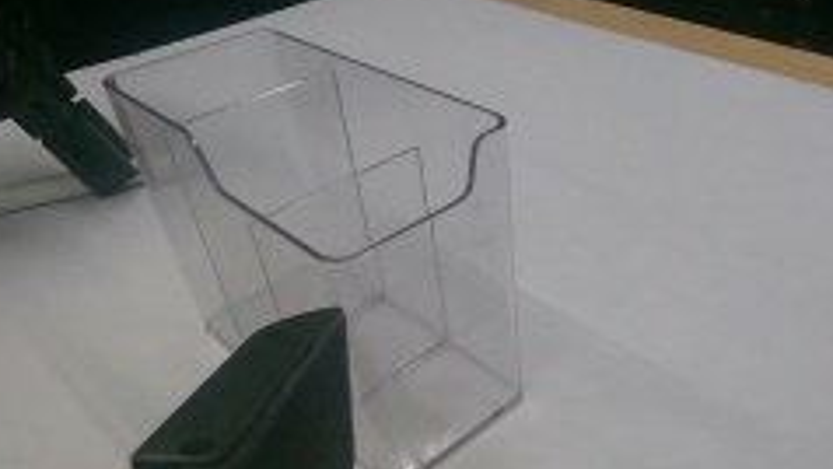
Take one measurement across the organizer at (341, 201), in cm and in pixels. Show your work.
True size ≈ 15.7 cm
Edges: (273, 33), (451, 448)
Apparent size = √((451 − 273)² + (448 − 33)²) = 452 px
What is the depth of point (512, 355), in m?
0.245
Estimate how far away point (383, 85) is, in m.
0.233
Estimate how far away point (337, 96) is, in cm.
25.1
